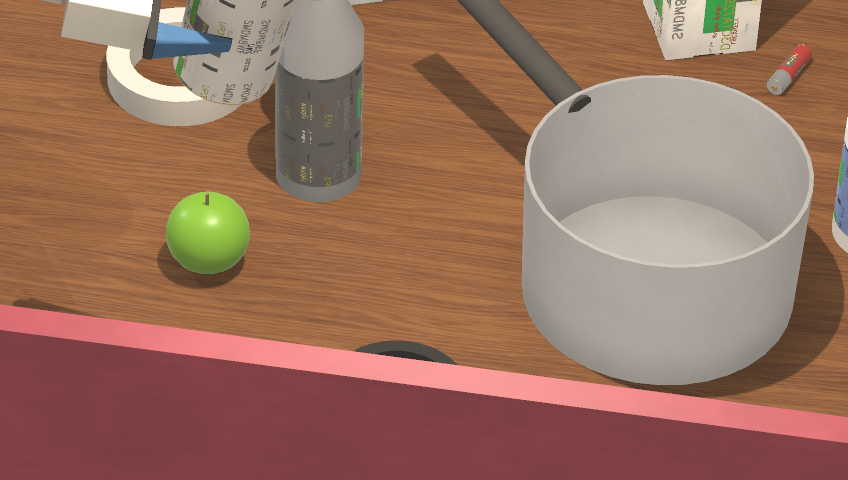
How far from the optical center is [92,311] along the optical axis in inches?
98.35

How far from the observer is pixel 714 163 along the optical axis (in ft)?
8.409

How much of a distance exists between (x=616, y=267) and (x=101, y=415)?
488mm

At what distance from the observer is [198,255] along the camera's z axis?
2.496m

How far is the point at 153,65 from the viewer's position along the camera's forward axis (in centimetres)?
269.6

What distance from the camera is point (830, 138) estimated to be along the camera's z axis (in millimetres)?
2656

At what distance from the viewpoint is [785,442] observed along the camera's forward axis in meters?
1.952

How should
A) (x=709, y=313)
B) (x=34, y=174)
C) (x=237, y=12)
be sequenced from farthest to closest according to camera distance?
(x=34, y=174)
(x=709, y=313)
(x=237, y=12)

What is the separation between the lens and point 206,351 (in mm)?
1984

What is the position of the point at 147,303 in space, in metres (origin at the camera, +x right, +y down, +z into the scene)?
(-0.195, 0.045, 2.506)

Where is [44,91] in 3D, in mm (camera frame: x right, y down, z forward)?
(-286, -112, 2671)

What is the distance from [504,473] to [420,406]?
0.218 ft

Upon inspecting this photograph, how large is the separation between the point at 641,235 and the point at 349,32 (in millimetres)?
262

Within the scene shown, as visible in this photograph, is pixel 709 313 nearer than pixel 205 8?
No

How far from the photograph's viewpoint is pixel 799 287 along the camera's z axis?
2.536m

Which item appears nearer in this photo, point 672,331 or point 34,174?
point 672,331

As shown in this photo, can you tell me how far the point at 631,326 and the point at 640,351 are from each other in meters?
0.024
